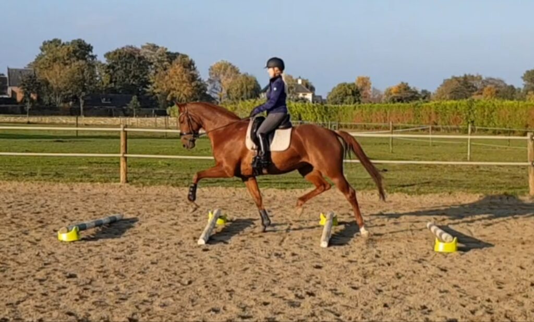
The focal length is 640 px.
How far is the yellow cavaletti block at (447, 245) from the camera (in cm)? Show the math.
Edges: (434, 245), (457, 245)
True span ≈ 28.9 cm
Apparent span = 457 − 434 = 23 px
Distance from the camera = focal length × true span / apparent span = 640 × 28.9 / 23 = 804.2 cm
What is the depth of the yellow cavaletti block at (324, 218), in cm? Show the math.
Edges: (319, 222), (338, 222)
True span ≈ 28.5 cm
Apparent span = 338 − 319 = 19 px
Distance from the camera = focal length × true span / apparent span = 640 × 28.5 / 19 = 960.0 cm
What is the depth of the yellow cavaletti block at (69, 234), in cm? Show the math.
Edges: (57, 234), (79, 234)
True span ≈ 28.4 cm
Apparent span = 79 − 57 = 22 px
Distance from the camera = focal length × true span / apparent span = 640 × 28.4 / 22 = 826.2 cm
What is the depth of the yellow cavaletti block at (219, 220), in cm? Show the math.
Edges: (208, 215), (227, 222)
True span ≈ 30.5 cm
Apparent span = √((227 − 208)² + (222 − 215)²) = 20 px
Distance from the camera = focal length × true span / apparent span = 640 × 30.5 / 20 = 976.0 cm
